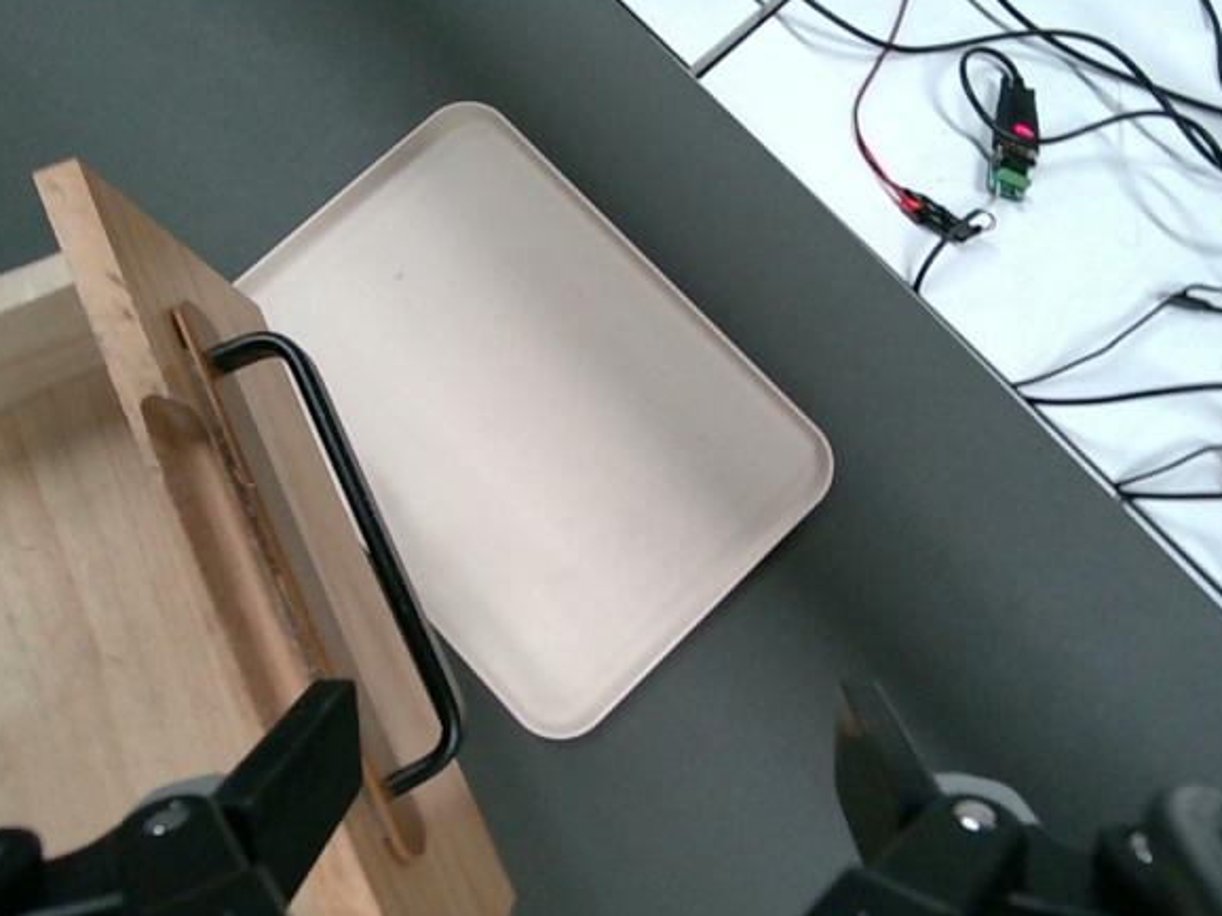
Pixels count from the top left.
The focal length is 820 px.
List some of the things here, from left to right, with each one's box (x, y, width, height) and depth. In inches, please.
- beige rectangular tray: [238, 103, 594, 636]; 21.6 in
- black cable connector: [901, 188, 85, 55]; 23.1 in
- black cable connector: [988, 74, 52, 127]; 23.1 in

